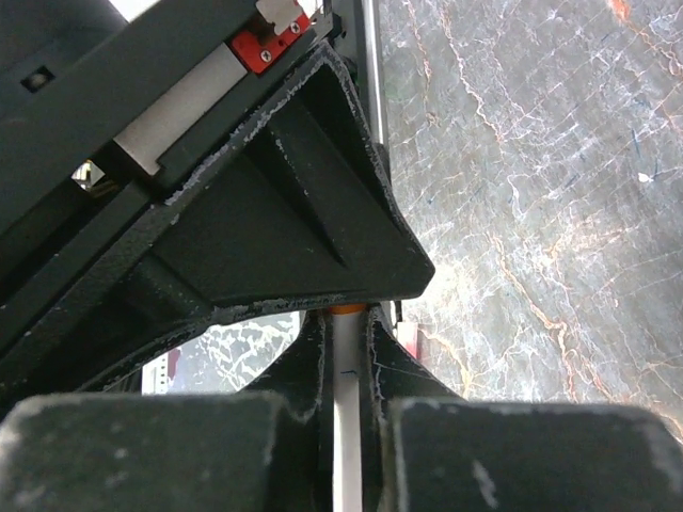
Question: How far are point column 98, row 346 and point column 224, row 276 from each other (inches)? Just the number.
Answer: 1

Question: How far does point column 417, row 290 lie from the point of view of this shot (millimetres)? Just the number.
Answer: 146

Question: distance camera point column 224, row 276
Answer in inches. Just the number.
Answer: 4

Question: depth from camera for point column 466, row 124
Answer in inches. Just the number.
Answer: 11

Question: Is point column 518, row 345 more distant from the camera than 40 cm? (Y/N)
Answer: N

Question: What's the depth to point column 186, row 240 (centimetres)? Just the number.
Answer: 9

